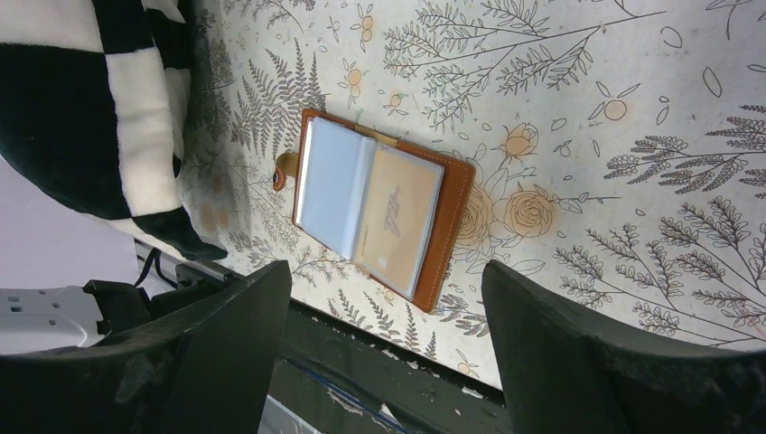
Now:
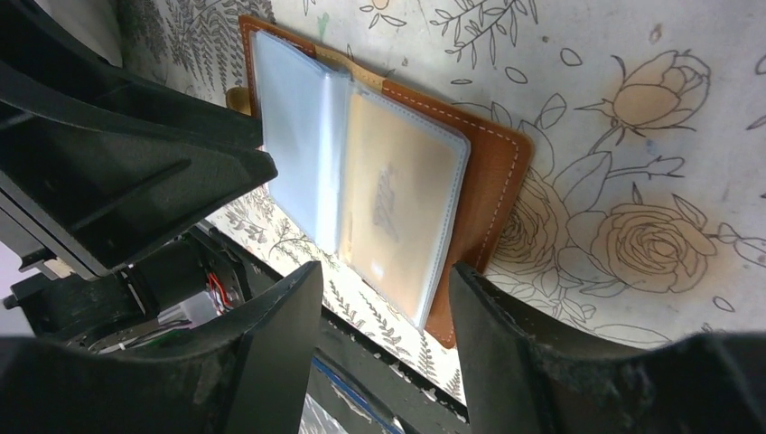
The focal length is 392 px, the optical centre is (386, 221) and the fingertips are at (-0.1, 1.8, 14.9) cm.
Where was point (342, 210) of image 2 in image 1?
[359, 225]
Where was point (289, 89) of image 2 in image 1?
[334, 151]
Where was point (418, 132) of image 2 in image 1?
[416, 166]
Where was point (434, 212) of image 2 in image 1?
[422, 211]
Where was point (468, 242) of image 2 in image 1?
[441, 229]
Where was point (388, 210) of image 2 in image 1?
[394, 216]
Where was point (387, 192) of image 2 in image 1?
[394, 205]
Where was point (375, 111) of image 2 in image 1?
[391, 158]
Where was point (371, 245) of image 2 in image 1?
[380, 245]
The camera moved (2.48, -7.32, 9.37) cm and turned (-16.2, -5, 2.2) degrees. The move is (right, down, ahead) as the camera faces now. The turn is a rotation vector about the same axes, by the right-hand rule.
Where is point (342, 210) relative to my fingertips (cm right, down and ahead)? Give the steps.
Match in image 1: (359, 225)
Lens distortion: small
Without the rotation = (359, 225) rotated by (16.2, 5, -2.2) degrees = (391, 112)
Disparity in y = 112 - 210 = -98 px
Pixels from centre = 112 - 221 = -109 px
Depth = (focal length * move down - pixels from centre * move ahead) / disparity = (392 * (-7.32) - (-109) * 9.37) / (-98) = (-2869.44 - (-1021.33)) / (-98) = -1848.11 / (-98) = 18.9 cm
Right of the camera = (x - centre x) * depth / focal length = (342 - 386) * 18.9 / 392 = -2.1 cm
Down from the camera = (y - centre y) * depth / focal length = (210 - 221) * 18.9 / 392 = -0.5 cm
From the fingertips = (right, down, depth) - fingertips = (-2.1, -0.5, 18.9) - (-0.1, 1.8, 14.9) = (-2.0, -2.3, 4.0) cm
Is that point where the fingertips would close? no
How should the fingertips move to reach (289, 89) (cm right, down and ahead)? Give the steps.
Match in image 1: (334, 151)
Lens distortion: small
Without the rotation = (334, 151) rotated by (16.2, 5, -2.2) degrees = (360, 30)
Disparity in x = 360 - 289 = 71 px
Pixels from centre = 360 - 386 = -26 px
Depth = (focal length * move right - pixels from centre * move ahead) / disparity = (392 * 2.48 - (-26) * 9.37) / 71 = (972.16 - (-243.62)) / 71 = 1215.78 / 71 = 17.1 cm
Right of the camera = (x - centre x) * depth / focal length = (289 - 386) * 17.1 / 392 = -4.2 cm
Down from the camera = (y - centre y) * depth / focal length = (89 - 221) * 17.1 / 392 = -5.8 cm
From the fingertips = (right, down, depth) - fingertips = (-4.2, -5.8, 17.1) - (-0.1, 1.8, 14.9) = (-4.1, -7.6, 2.2) cm
Is that point where the fingertips would close? no
